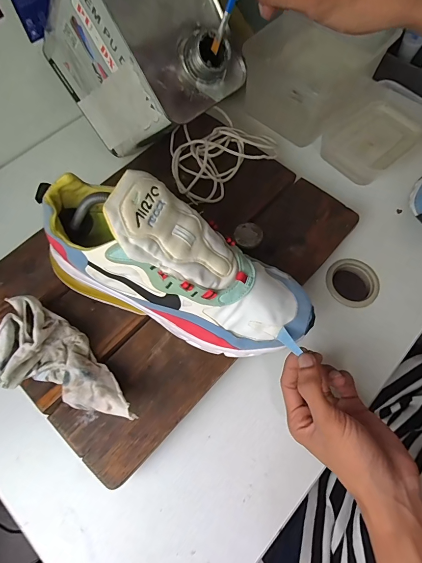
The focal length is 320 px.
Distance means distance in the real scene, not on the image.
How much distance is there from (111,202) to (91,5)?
0.20 meters

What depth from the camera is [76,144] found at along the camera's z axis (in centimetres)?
49.9

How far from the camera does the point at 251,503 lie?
329 mm

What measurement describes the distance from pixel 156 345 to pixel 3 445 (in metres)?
0.20

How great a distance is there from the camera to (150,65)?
351 mm

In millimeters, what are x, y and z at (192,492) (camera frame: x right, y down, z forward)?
(-19, 219, 335)

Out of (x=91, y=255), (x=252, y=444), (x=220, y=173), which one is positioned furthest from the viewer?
(x=220, y=173)

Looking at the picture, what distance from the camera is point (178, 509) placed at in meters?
0.33

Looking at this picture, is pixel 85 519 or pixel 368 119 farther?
pixel 368 119

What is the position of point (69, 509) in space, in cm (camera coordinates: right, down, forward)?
(-14.1, 22.8, 32.4)

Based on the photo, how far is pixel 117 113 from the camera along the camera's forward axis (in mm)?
385

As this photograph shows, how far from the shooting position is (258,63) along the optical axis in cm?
46.1

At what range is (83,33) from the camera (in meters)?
0.32

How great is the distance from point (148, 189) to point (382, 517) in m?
0.30

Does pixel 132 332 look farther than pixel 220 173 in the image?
No

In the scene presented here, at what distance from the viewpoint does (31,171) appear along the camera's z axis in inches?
19.99

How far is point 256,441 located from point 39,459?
23.4 cm

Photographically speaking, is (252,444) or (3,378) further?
(252,444)

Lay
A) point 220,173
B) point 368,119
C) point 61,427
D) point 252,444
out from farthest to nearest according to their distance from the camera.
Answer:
point 368,119, point 220,173, point 252,444, point 61,427

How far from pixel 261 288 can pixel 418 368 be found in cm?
28.6

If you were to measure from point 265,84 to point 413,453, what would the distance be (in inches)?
20.21

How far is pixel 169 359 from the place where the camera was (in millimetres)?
340

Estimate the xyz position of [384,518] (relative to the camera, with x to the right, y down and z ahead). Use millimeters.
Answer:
(133, 181, 248)
